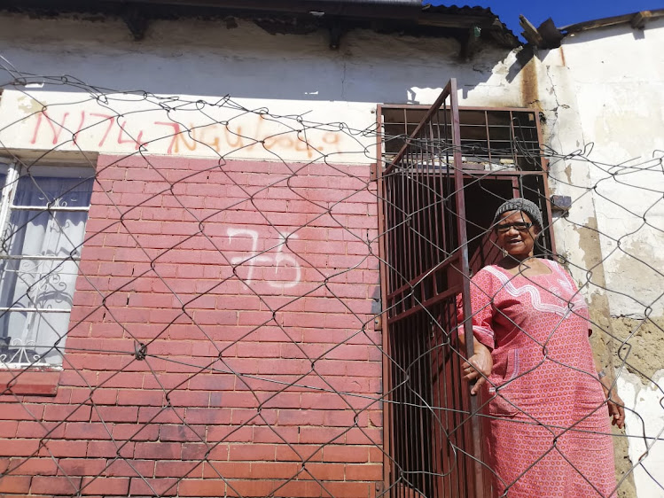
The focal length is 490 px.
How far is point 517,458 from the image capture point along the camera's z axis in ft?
6.68

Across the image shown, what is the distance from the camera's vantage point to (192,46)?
3.75 meters

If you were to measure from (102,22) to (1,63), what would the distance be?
782mm

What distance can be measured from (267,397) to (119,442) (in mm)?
875

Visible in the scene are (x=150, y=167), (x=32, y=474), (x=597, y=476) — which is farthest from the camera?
(x=150, y=167)

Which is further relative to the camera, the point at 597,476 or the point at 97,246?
the point at 97,246

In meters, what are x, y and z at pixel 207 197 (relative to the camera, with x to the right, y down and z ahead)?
(-0.83, -0.35, 3.30)

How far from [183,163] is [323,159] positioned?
37.9 inches

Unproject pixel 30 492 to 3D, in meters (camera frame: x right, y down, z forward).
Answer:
(-1.68, 1.36, 2.74)

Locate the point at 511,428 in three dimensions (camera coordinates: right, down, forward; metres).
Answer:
(0.76, 0.76, 2.09)

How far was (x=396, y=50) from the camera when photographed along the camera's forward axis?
385 centimetres

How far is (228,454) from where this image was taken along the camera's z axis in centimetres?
282

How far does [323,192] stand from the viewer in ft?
11.1

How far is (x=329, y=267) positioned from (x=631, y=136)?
240 centimetres

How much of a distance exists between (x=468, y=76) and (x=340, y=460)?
2.90m

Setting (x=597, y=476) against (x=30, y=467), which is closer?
(x=597, y=476)

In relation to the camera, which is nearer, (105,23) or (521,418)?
(521,418)

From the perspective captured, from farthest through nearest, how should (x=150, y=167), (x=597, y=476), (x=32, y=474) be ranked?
1. (x=150, y=167)
2. (x=32, y=474)
3. (x=597, y=476)

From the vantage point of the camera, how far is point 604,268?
3268 mm

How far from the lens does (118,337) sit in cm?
300

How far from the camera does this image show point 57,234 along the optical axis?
3365mm

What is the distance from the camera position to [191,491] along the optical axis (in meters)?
2.76

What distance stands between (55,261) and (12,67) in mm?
1495
